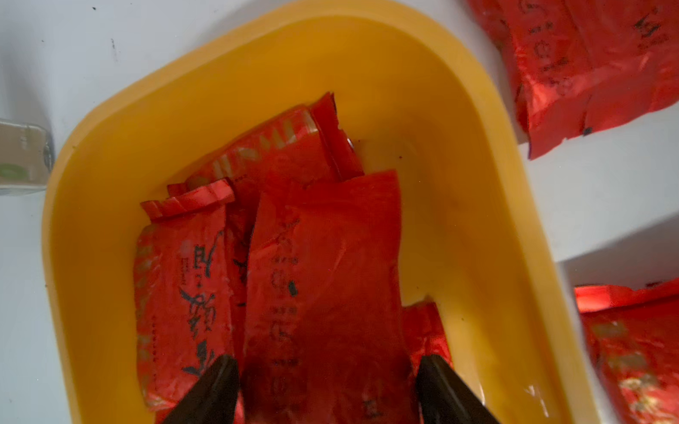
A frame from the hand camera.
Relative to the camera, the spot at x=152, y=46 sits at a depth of 17 cm.
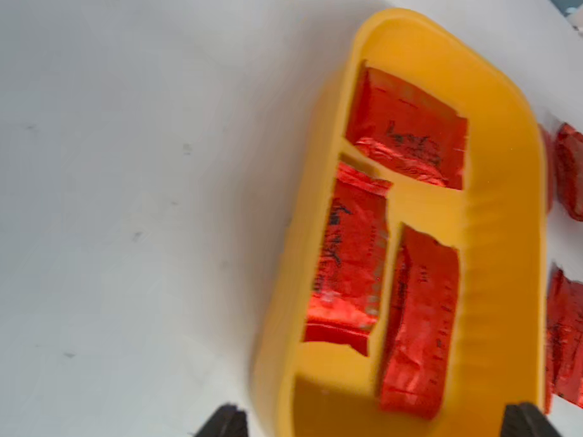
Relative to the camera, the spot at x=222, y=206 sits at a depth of 24 cm.
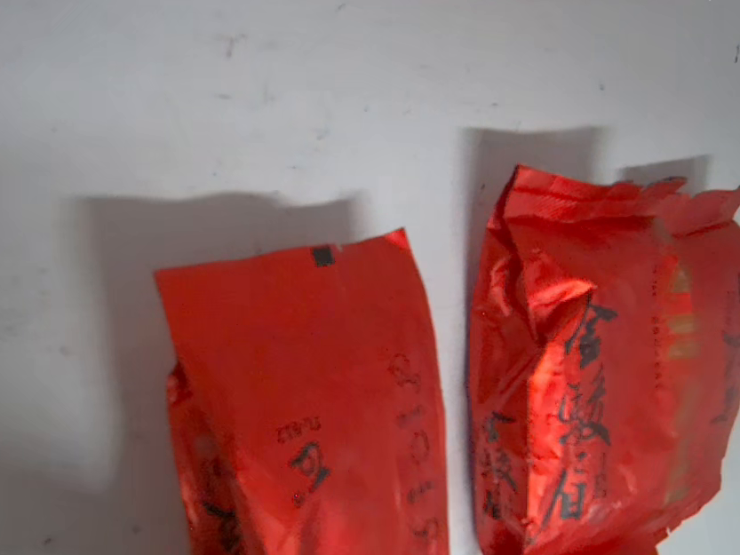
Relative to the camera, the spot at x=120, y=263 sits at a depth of 9 cm.
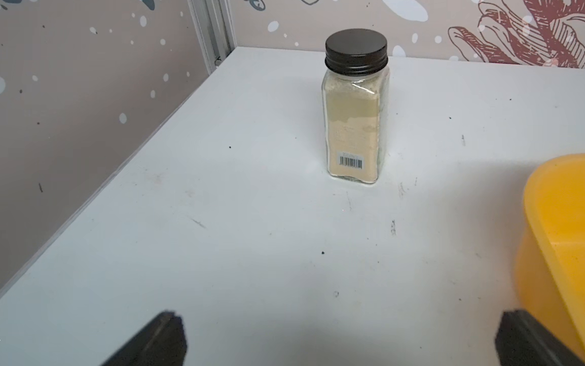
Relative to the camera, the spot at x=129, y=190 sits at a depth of 30 cm.
